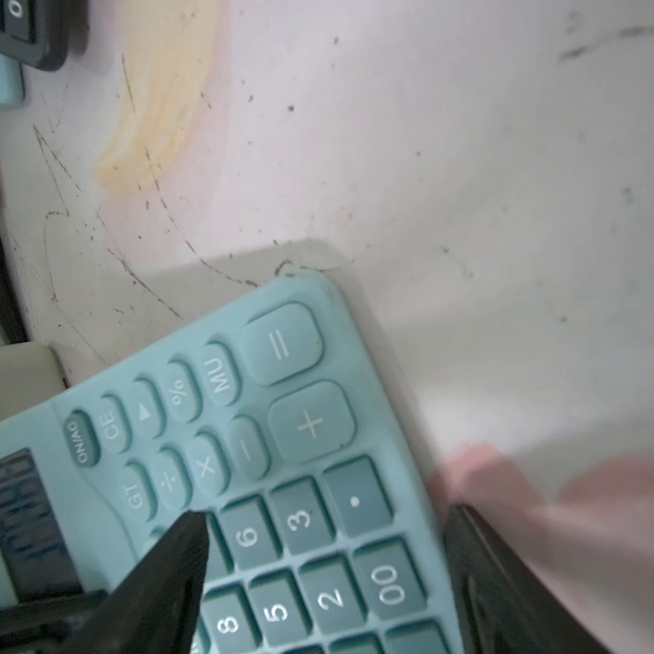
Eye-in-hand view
1. If the black calculator near x=19, y=28 drifted to the right in the image, would it gain clearance from the light blue calculator near x=241, y=423?
no
2. Which piece, right or left, would the black calculator near x=19, y=28 land in if the picture were sliced top to bottom at a point between the light blue calculator near x=241, y=423 and the black calculator near x=19, y=28?
left
